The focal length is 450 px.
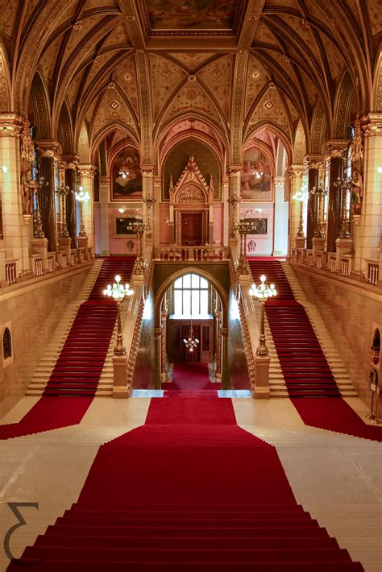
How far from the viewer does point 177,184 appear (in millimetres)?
27047

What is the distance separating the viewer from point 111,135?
87.2 feet

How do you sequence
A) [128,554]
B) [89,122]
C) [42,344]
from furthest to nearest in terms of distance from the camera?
[89,122] > [42,344] > [128,554]

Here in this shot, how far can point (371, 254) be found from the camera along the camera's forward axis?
12977 millimetres

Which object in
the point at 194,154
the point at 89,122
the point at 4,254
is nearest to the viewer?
the point at 4,254

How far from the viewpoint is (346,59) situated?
1360 centimetres

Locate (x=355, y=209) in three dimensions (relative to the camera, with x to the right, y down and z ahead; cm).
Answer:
(494, -228, 1343)

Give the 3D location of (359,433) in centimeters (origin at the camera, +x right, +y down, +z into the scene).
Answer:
(373, 327, 996)

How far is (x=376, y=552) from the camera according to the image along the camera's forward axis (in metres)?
3.55

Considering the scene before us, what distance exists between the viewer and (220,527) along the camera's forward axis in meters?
4.01

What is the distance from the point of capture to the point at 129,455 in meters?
6.53

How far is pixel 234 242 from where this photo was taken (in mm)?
20844

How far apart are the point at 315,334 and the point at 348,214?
203 inches

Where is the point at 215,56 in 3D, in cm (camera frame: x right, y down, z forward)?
(102, -956, 1869)

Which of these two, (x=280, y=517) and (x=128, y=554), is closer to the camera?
(x=128, y=554)

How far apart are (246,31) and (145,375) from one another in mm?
13529

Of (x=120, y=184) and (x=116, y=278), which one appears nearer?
(x=116, y=278)

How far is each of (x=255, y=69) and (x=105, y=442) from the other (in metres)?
17.4

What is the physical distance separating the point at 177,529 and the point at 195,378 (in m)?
21.3

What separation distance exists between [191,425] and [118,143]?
69.7 feet

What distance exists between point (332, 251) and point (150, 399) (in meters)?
9.17

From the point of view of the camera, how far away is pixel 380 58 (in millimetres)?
11977

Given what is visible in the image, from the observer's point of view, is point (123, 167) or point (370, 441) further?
point (123, 167)
